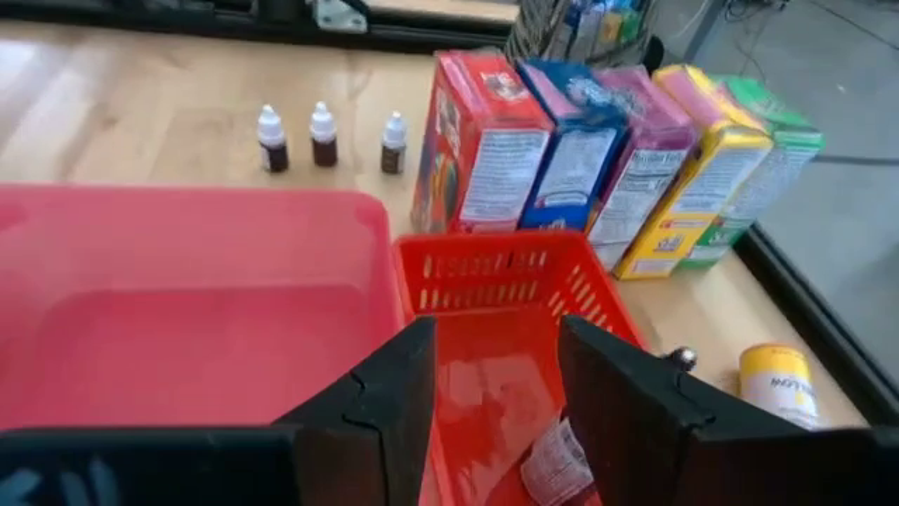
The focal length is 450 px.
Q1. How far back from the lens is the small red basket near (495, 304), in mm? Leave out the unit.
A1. 287

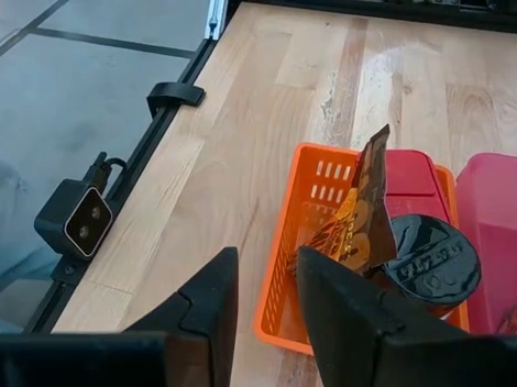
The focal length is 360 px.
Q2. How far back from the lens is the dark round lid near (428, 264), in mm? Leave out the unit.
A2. 152

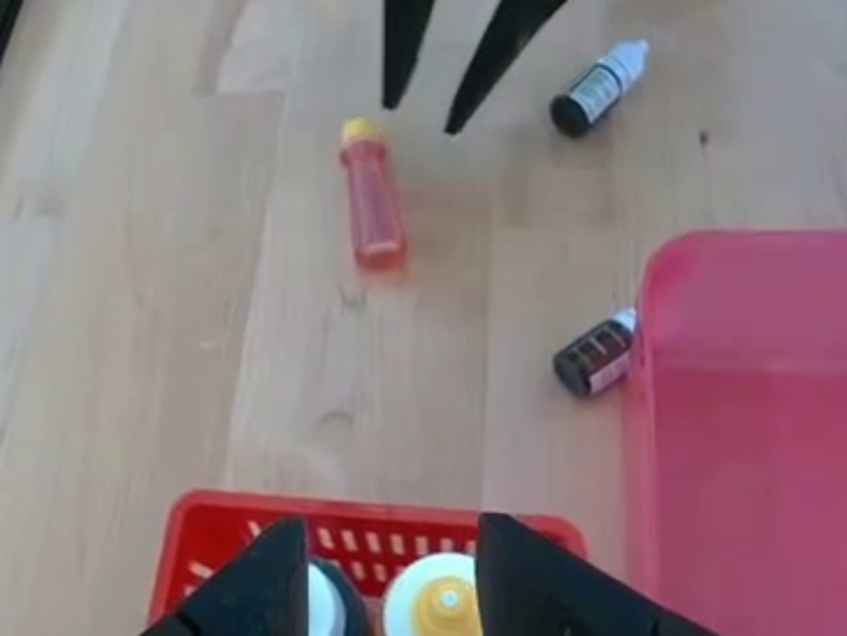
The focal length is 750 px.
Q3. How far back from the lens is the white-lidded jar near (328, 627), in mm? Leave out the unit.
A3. 154

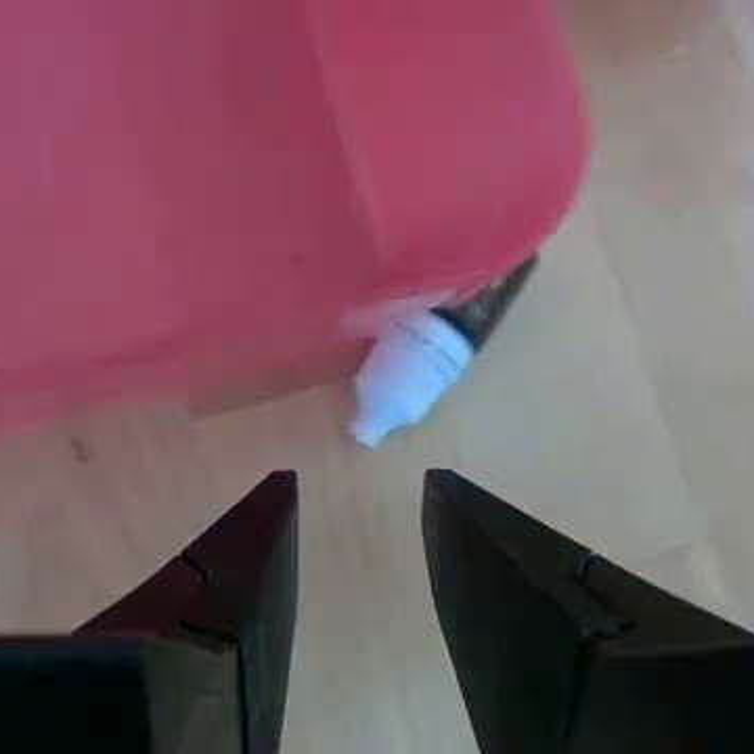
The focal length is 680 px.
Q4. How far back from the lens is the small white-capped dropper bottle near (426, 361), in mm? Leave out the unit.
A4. 126

